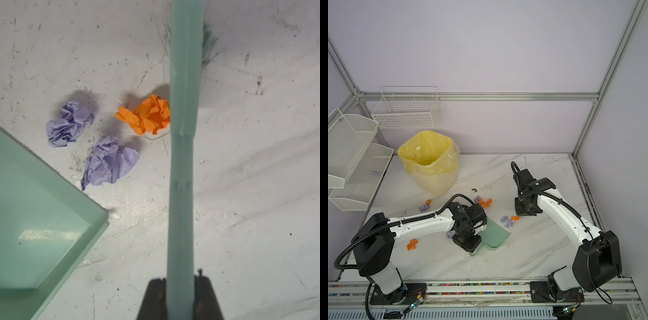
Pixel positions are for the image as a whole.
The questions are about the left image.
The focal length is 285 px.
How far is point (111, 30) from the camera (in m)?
0.20
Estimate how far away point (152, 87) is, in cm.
20.9
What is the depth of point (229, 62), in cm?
20.4
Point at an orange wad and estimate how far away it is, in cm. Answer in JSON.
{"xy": [146, 115], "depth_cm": 20.2}
